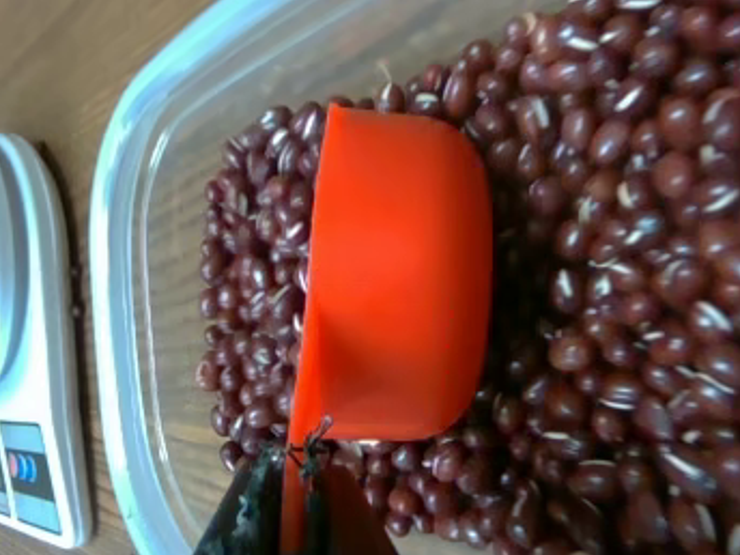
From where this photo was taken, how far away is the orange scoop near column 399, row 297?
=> Estimated at 0.107 m.
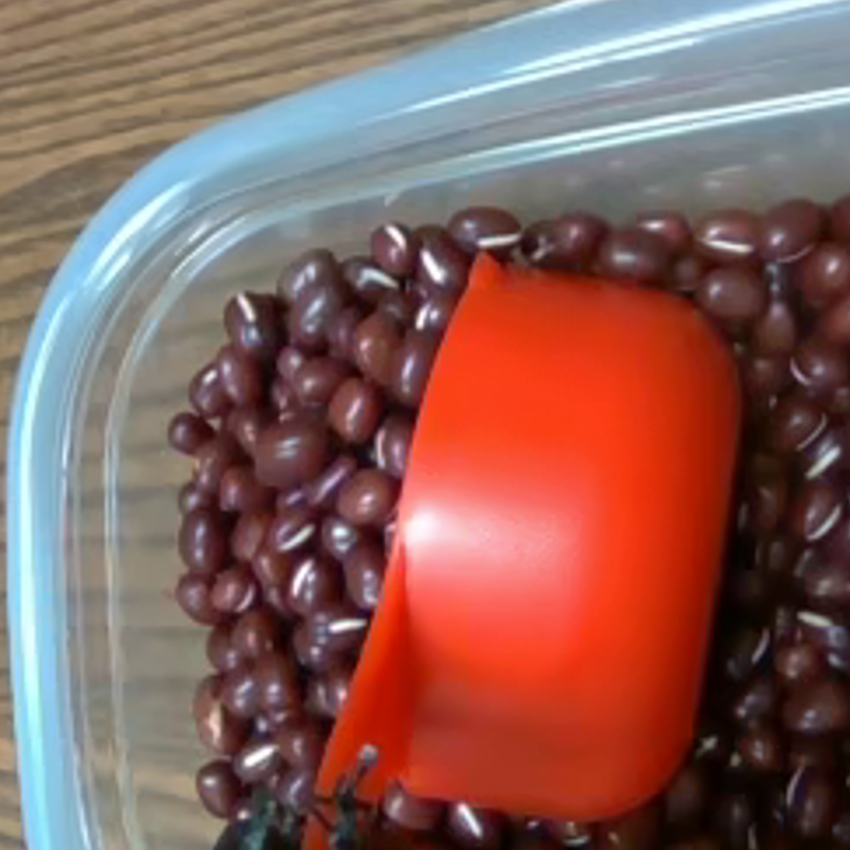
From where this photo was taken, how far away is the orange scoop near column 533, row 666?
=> Estimated at 0.115 m.
